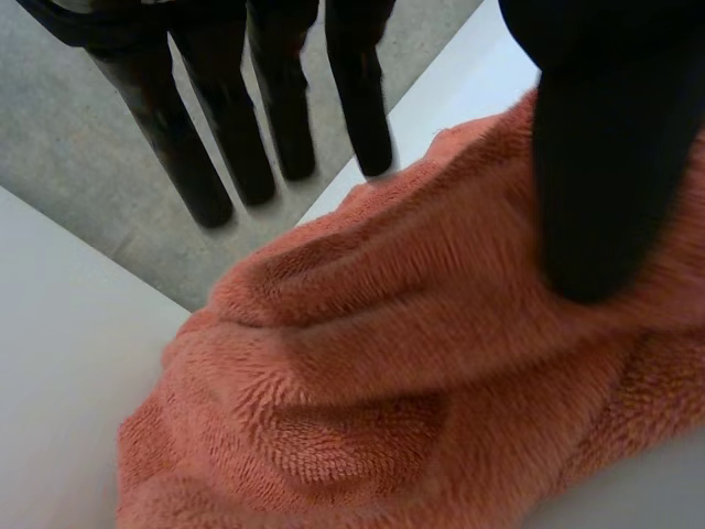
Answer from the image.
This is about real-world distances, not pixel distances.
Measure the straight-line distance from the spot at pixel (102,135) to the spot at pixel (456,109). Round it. They're about 36 cm apart.
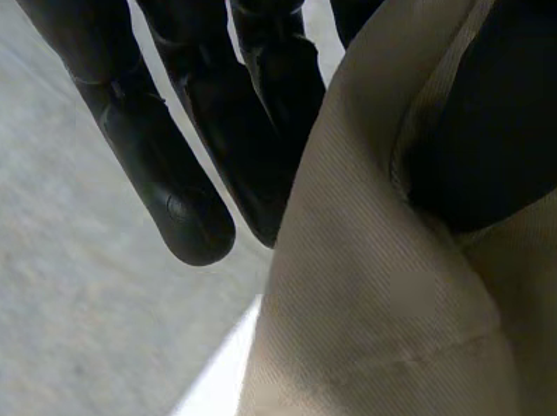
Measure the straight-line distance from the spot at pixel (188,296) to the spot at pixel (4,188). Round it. They're about 19 cm apart.
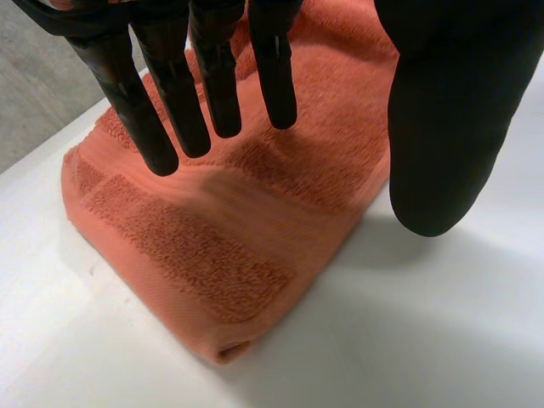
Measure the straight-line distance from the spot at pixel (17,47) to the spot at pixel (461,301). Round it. They're about 72 cm apart.
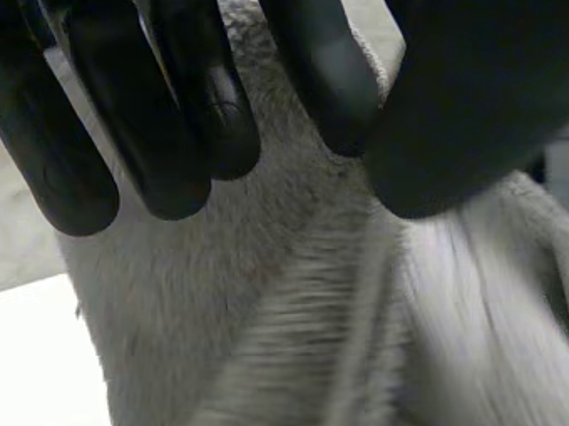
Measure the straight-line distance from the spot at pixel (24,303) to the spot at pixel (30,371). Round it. They're about 22 cm apart.
